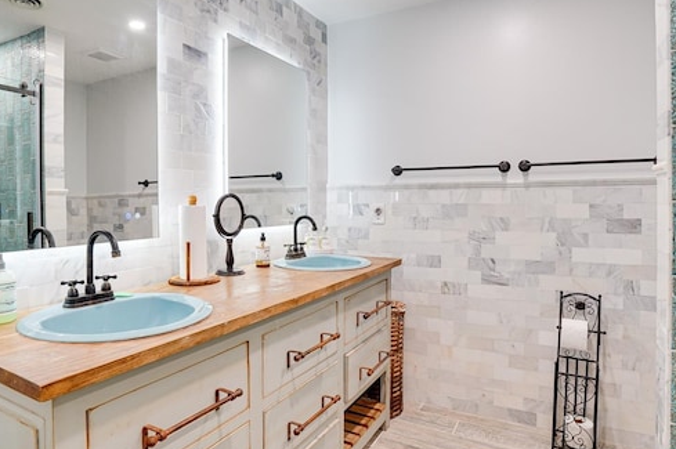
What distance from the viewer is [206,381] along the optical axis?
119 centimetres

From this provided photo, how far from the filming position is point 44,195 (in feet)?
4.61

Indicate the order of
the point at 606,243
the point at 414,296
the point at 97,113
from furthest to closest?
the point at 414,296 > the point at 606,243 > the point at 97,113

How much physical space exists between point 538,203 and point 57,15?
236 cm

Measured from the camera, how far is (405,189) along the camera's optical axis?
9.14 ft

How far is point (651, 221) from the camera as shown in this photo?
88.4 inches

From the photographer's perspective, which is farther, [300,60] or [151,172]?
[300,60]

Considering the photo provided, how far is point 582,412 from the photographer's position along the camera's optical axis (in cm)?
240

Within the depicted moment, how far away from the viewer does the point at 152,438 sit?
3.34ft

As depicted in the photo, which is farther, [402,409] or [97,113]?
[402,409]

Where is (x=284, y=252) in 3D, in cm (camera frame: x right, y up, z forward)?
(-32, -16, 264)

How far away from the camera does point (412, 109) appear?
2.75 m

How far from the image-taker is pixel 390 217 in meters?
2.83

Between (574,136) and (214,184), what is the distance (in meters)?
1.90

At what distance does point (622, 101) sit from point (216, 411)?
237cm

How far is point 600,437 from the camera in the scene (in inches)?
93.8

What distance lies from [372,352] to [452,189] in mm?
1076

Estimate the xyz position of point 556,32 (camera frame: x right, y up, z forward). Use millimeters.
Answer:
(1187, 1048, 2400)

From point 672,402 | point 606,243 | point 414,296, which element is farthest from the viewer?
point 414,296

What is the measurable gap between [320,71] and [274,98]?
1.79ft

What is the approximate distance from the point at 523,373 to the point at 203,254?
1899 millimetres

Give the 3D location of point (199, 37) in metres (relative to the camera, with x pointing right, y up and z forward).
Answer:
(-0.63, 0.85, 1.96)

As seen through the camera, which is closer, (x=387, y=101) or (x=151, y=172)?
(x=151, y=172)
